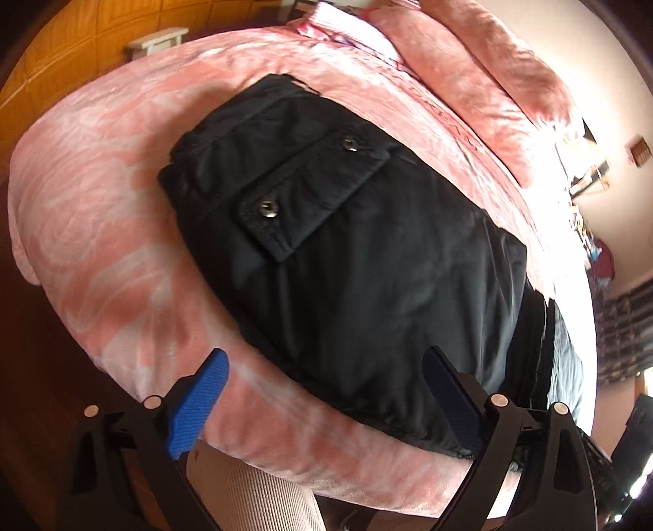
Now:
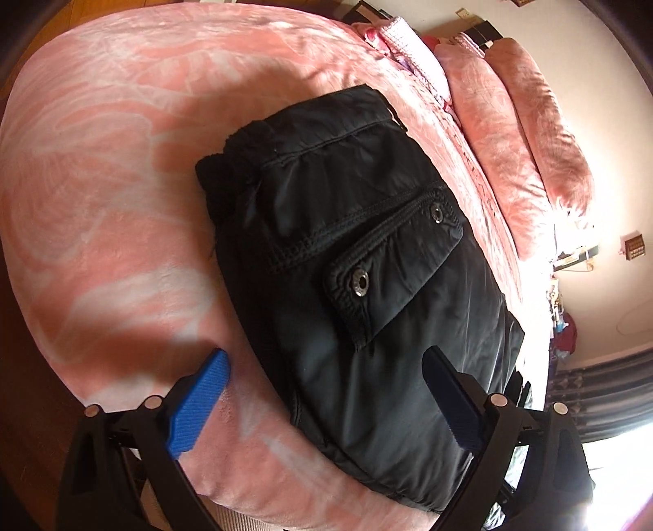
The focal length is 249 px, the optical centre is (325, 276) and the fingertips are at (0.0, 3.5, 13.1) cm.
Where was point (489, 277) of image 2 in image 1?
[444, 189]
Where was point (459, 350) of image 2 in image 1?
[413, 255]
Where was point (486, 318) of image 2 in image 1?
[446, 224]
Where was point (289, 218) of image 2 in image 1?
[208, 181]
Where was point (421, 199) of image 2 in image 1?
[328, 137]
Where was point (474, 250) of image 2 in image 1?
[410, 165]
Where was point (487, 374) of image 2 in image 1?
[471, 285]
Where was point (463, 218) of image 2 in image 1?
[394, 144]
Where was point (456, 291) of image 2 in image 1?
[388, 201]
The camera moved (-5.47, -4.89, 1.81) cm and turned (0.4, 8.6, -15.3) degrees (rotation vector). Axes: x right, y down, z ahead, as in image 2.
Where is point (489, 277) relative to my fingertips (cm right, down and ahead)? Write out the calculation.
In image 1: (444, 189)
Lens distortion: too large to triangulate
Depth ≈ 18.8 cm
Right of the camera ≈ 14.6 cm
Down from the camera ≈ 0.1 cm
Offset = (right, down, depth) - fingertips = (14.6, 0.1, 18.8) - (0.0, 3.5, 13.1) = (14.6, -3.4, 5.7) cm
Is that point where the fingertips would close? no
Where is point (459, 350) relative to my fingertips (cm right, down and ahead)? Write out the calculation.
In image 1: (413, 255)
Lens distortion: too large to triangulate
Depth ≈ 14.3 cm
Right of the camera ≈ 8.9 cm
Down from the camera ≈ 4.9 cm
Offset = (right, down, depth) - fingertips = (8.9, 4.9, 14.3) - (0.0, 3.5, 13.1) = (8.9, 1.4, 1.2) cm
Is that point where the fingertips would close? no
